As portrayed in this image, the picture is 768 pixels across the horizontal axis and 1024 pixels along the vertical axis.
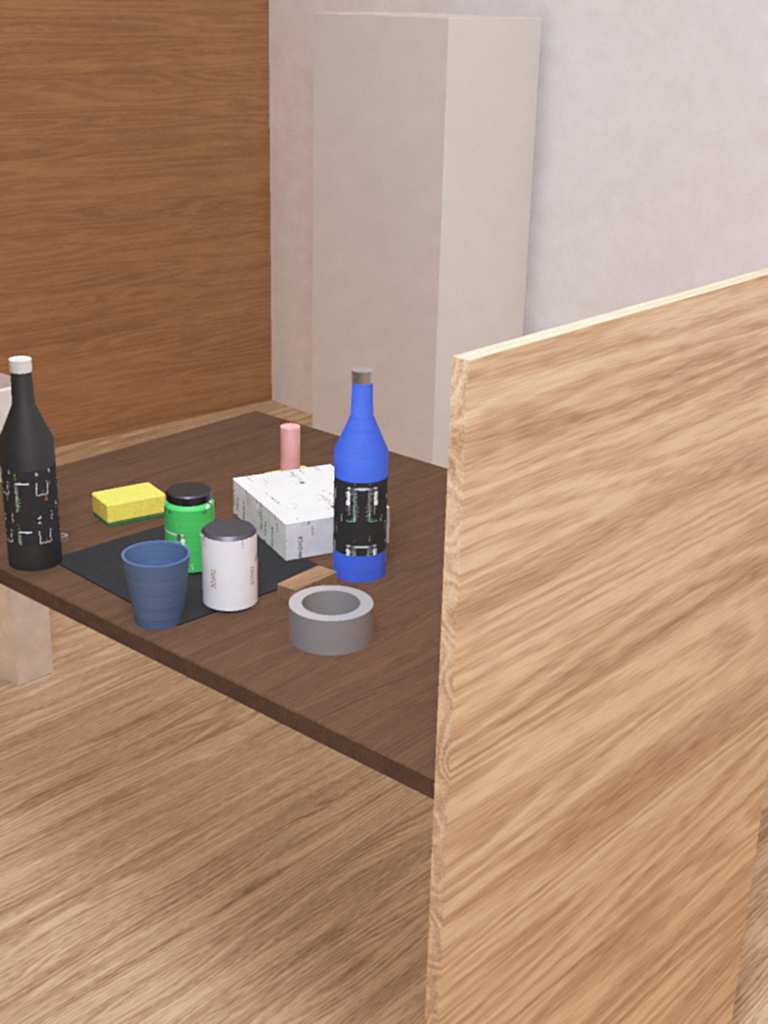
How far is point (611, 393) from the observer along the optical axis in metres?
1.47

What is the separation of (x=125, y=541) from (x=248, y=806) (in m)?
1.10

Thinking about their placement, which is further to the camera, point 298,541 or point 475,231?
point 475,231

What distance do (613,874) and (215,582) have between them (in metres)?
0.65

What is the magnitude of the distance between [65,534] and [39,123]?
3.16 metres

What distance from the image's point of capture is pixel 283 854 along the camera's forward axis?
9.176 feet

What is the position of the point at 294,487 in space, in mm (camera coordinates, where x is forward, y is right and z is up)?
(2107, -139, 38)

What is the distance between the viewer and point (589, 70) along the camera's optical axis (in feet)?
13.87

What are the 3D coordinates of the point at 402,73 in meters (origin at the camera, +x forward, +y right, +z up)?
(4.122, 0.056, 1.334)

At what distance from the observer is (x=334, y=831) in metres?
2.88

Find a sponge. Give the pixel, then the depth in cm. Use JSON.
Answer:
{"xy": [128, 504], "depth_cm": 210.4}

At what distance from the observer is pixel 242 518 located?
2.13 metres

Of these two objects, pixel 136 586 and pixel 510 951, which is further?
pixel 136 586

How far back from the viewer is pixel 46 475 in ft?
6.21

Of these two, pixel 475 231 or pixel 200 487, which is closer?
pixel 200 487

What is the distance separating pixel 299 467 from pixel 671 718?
76.0 cm

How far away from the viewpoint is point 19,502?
189.2 cm

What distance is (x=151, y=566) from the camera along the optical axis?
67.69 inches

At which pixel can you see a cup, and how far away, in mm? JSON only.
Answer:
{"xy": [157, 582], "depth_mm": 1729}
